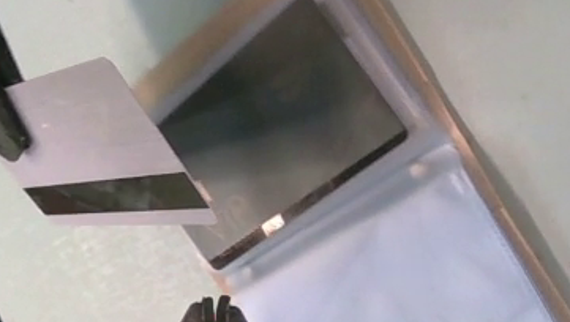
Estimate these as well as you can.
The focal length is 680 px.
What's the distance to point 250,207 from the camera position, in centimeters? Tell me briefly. Roughly 23.0 cm from the viewpoint.
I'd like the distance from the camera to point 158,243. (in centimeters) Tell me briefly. Maybe 26.4 cm.
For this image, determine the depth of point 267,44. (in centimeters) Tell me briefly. About 21.8 cm from the camera.
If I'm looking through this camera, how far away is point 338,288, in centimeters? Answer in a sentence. Point 338,288 sits about 22.5 cm away.
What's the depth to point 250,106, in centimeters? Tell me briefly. Around 22.4 cm.
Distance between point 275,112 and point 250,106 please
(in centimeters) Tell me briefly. Around 0.9 cm.
